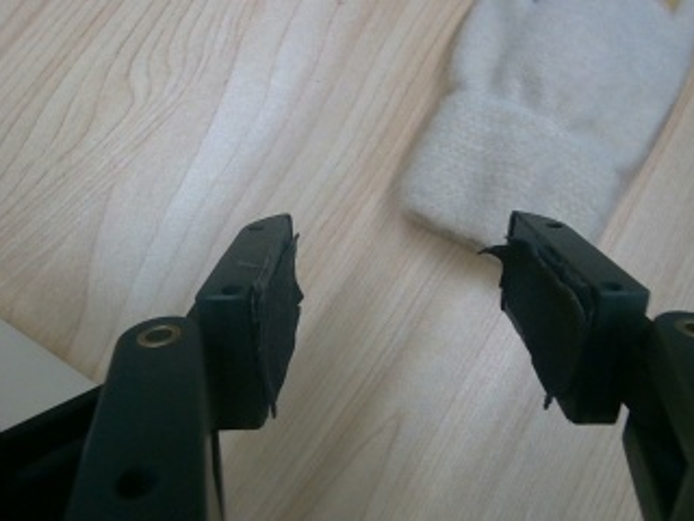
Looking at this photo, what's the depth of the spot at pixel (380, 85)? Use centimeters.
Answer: Around 19.4 centimeters.
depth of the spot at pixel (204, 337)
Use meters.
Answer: Around 0.080 meters.
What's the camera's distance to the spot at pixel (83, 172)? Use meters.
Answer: Around 0.181 meters.
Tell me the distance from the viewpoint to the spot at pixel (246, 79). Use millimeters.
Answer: Around 193 millimeters.
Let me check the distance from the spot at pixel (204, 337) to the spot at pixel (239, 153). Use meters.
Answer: Around 0.120 meters.
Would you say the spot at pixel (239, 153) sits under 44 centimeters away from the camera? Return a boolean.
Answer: True
